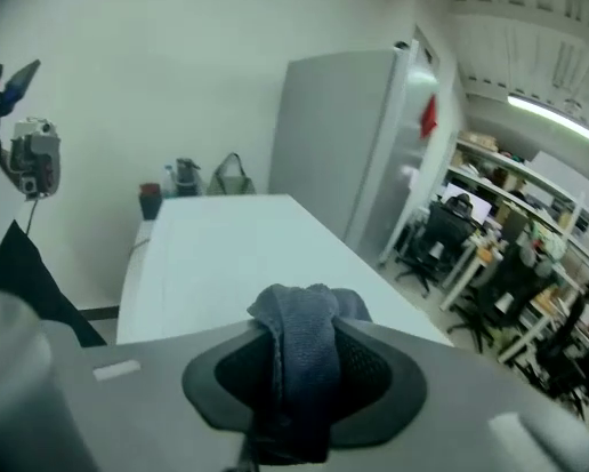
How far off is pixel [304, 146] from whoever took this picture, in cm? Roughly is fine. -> 64 cm
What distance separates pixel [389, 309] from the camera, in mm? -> 178 mm
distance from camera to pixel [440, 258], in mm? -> 1348 mm
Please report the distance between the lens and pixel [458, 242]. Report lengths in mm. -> 1238 mm
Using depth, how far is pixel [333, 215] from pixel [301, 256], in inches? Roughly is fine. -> 15 in
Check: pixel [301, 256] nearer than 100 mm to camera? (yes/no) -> No
